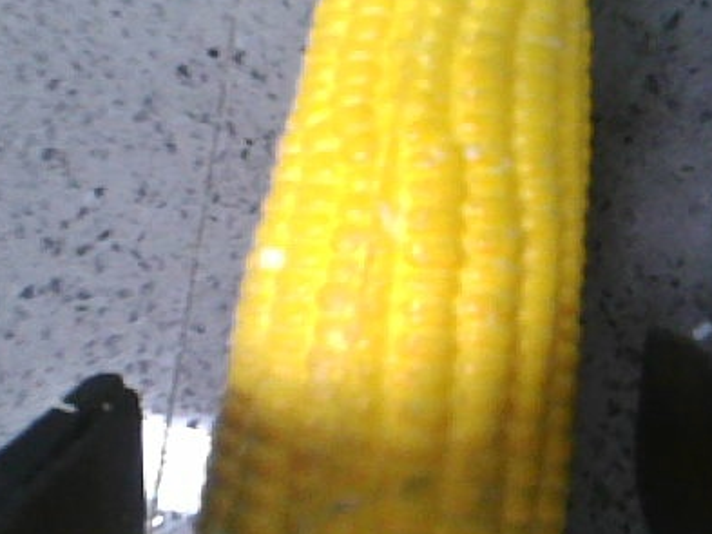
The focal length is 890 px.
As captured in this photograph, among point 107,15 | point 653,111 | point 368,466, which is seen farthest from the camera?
point 107,15

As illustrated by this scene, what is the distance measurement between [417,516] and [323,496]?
11 mm

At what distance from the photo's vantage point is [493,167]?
11.4 cm

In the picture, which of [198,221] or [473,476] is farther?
[198,221]

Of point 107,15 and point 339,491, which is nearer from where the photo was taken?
point 339,491

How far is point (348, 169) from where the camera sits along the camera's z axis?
0.381 feet

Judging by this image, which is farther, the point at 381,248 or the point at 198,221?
the point at 198,221

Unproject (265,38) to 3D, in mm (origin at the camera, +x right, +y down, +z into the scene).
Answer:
(-17, -43, 164)

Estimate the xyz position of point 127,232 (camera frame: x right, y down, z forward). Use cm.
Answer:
(-4.2, -0.7, 16.7)

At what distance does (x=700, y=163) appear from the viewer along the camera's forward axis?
5.82 inches

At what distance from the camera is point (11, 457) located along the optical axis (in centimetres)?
9.4

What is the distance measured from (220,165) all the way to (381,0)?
5.6cm

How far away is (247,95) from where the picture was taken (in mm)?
164

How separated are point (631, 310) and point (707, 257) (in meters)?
0.015

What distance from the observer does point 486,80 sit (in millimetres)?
115

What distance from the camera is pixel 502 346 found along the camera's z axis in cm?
11.2

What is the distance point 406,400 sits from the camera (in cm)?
10.9

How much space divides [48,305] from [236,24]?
6.3 centimetres

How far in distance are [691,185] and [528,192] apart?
47 millimetres

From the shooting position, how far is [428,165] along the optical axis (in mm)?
113

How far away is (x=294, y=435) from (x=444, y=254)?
0.029 meters

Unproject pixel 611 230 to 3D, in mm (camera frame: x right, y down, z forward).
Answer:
(43, -6, 150)

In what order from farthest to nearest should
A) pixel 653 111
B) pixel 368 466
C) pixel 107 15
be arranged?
1. pixel 107 15
2. pixel 653 111
3. pixel 368 466
